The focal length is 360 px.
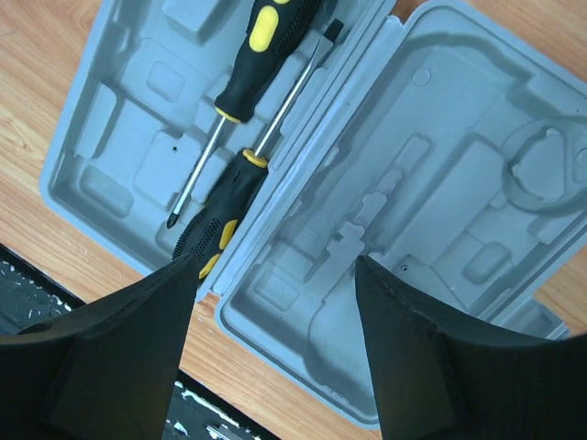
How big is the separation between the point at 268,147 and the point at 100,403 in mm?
134

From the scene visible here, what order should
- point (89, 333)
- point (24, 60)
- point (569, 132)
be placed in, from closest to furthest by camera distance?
point (89, 333) → point (569, 132) → point (24, 60)

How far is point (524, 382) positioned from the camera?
1.89 inches

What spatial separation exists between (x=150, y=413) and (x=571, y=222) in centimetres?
18.9

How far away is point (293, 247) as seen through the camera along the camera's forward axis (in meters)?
0.20

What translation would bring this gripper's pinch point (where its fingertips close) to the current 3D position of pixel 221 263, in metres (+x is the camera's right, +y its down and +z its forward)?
(-0.032, 0.006, 0.049)

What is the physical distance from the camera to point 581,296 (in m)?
0.19

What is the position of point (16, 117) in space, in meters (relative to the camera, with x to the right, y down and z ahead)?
(-0.176, -0.064, 0.226)

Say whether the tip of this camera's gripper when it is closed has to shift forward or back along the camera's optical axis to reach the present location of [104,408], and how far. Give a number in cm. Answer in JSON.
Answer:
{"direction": "back", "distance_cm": 7.4}

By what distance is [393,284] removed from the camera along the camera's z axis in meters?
0.11

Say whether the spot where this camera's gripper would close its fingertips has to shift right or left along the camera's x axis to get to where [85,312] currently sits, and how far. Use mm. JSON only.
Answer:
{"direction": "left", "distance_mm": 44}

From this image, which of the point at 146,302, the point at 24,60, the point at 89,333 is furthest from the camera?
the point at 24,60

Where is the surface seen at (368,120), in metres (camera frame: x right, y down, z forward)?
(0.039, -0.048, 0.178)

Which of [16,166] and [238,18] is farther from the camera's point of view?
[16,166]

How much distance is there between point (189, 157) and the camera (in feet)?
0.62

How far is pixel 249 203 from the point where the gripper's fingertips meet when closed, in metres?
0.05

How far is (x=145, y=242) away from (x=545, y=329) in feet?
0.71

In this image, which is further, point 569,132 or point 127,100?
point 127,100

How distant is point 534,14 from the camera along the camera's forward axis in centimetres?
15.8

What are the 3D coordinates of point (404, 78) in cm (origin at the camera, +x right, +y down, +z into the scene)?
(5.4, -6.7, 17.0)

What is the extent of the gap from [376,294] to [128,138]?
0.539 feet

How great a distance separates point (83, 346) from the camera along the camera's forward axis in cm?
6.7

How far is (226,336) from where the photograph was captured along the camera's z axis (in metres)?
0.24

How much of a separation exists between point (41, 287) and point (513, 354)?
0.31m

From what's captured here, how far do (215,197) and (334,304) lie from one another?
92mm

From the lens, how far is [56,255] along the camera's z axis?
25.0 centimetres
